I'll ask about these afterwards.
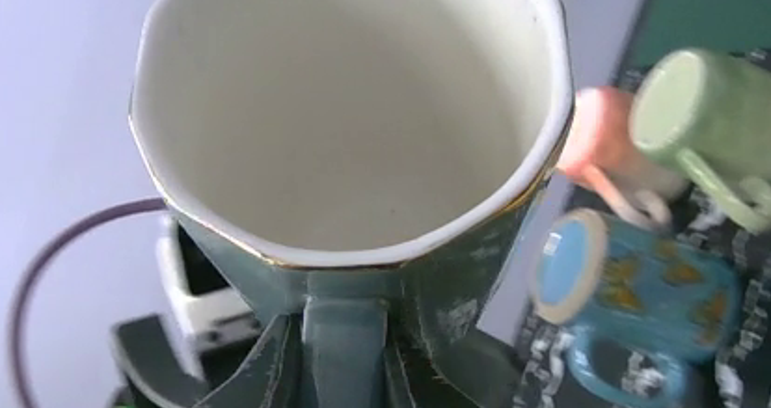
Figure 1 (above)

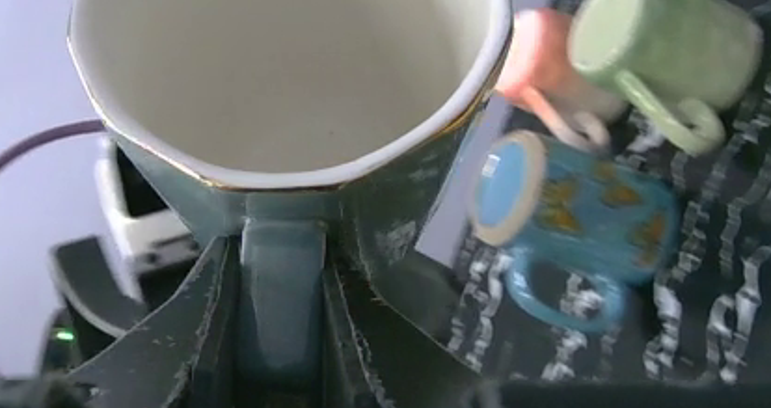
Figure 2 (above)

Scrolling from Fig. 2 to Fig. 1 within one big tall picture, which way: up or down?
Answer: up
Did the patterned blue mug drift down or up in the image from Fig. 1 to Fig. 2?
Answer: up
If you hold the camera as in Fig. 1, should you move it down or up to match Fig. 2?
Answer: down
